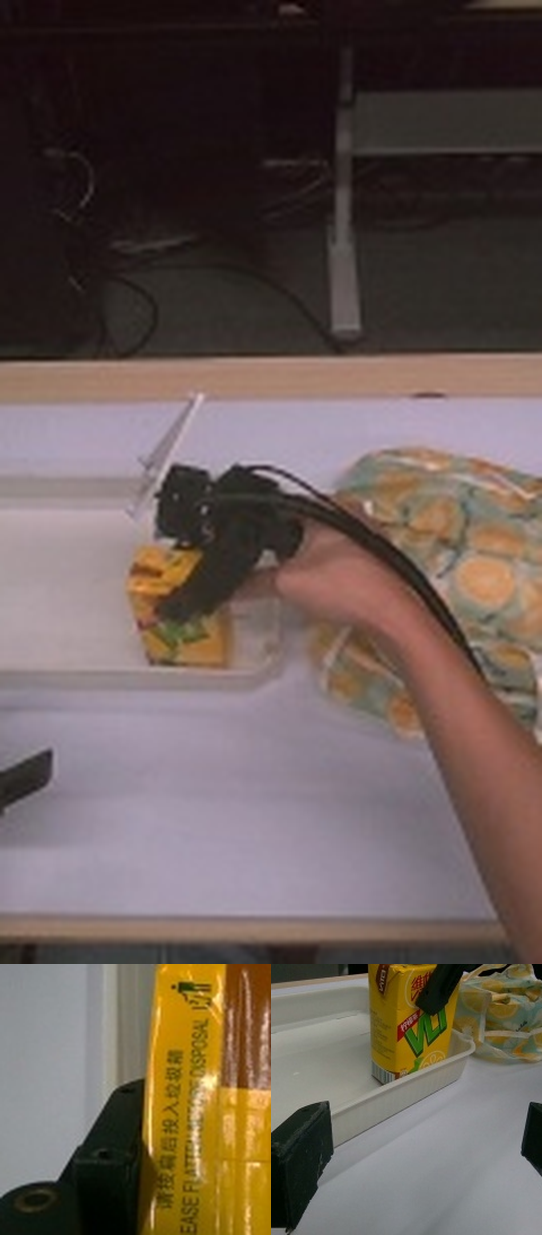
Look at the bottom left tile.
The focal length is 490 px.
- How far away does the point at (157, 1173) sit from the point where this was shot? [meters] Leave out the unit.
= 0.078
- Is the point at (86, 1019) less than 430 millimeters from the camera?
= yep
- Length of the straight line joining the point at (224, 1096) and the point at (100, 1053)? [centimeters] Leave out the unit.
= 12.9
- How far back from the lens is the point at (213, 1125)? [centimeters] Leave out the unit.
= 7.8
